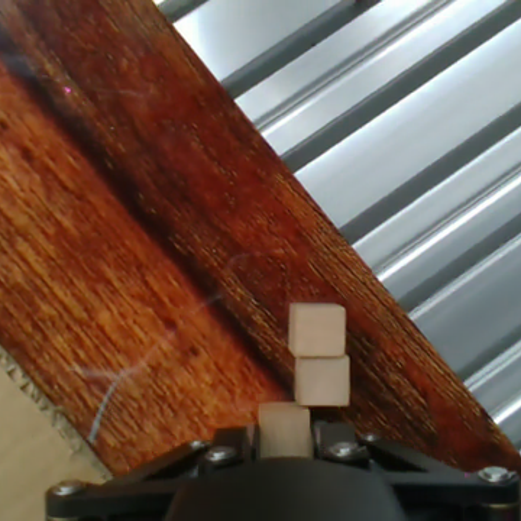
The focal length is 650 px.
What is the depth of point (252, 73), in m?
0.278
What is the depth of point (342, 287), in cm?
27.8
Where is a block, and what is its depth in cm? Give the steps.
Position in the image: (317, 319)
Edge pixels: (290, 329), (345, 329)
Size in pixels = 345 − 290 = 55 px
Actual size ≈ 2.2 cm
Depth = focal length × actual size ÷ size in pixels = 650 × 2.2 ÷ 55 = 26.0 cm
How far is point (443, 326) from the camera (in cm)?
28.3
